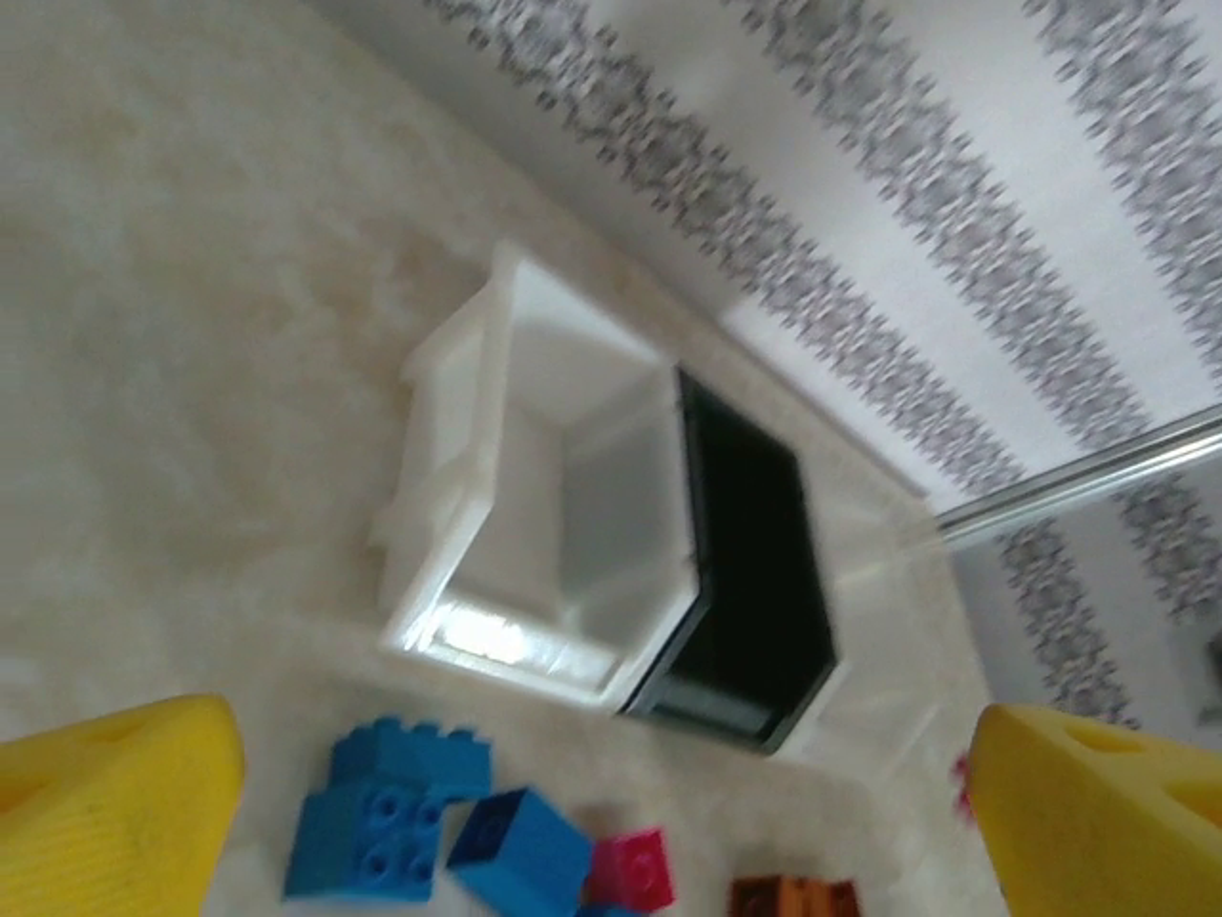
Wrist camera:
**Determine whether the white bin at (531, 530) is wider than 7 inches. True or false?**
False

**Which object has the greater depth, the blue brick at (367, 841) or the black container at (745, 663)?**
The black container

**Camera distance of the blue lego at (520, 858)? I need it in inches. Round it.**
Approximately 11 inches

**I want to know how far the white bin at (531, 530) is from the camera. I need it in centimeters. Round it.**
Approximately 39 centimeters

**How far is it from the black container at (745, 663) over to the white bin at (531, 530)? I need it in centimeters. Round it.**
Approximately 13 centimeters

